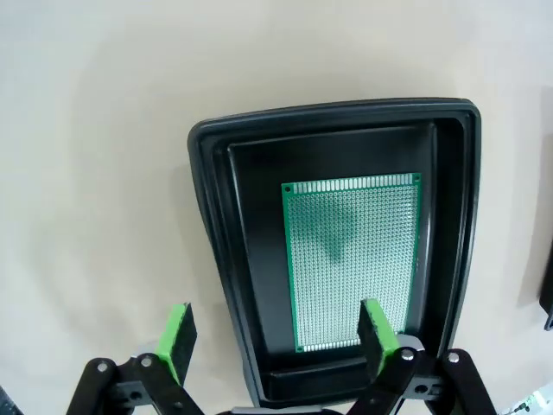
Operator: Estimate the camera's range to the flat green BCB at (x=350, y=260). Use centimeters.
Robot: 18.0 cm
Operator: Estimate the camera's range to point (x=316, y=143). Use centimeters.
Robot: 15.7 cm
Operator: Estimate the camera's range to point (x=82, y=247). Use centimeters.
Robot: 16.9 cm
Operator: Estimate the camera's range to point (x=117, y=373). Use centimeters.
Robot: 9.0 cm
Operator: Estimate the camera's range to point (x=149, y=145). Use centimeters.
Robot: 15.3 cm
Operator: Estimate the camera's range to point (x=351, y=378). Use centimeters.
Robot: 19.5 cm
Operator: I'm trying to tell which is farther from the camera, point (x=435, y=48) or point (x=40, y=389).
Robot: Point (x=40, y=389)
